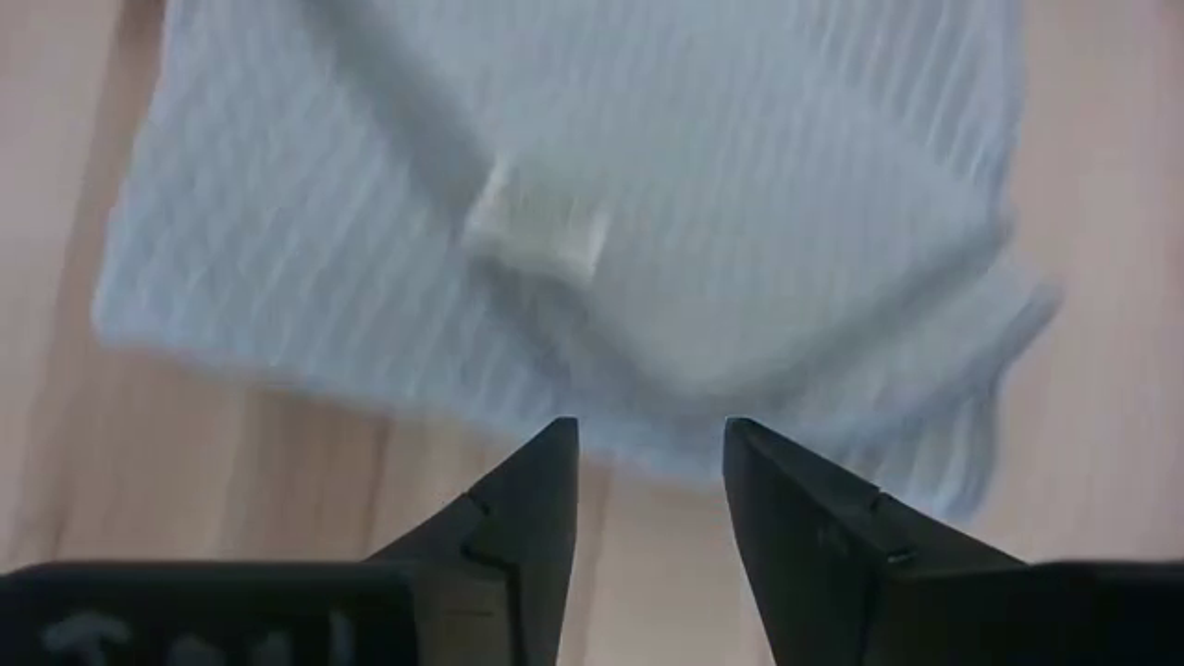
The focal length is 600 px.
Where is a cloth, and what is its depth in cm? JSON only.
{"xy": [766, 139], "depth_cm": 15.6}
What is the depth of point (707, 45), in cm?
15.6
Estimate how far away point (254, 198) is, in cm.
14.0
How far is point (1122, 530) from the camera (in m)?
0.16
